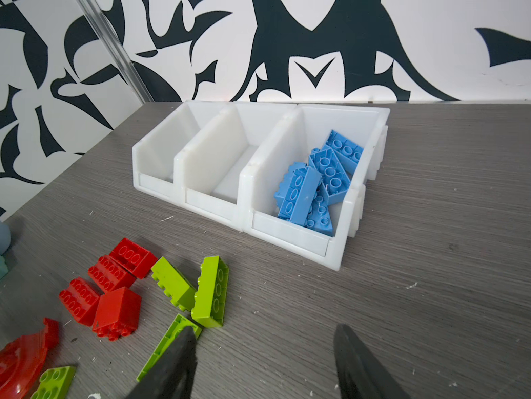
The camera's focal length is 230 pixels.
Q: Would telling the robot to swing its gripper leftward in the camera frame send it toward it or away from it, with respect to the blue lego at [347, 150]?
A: away from it
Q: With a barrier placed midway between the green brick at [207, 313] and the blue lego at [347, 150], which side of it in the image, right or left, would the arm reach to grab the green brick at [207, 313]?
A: left
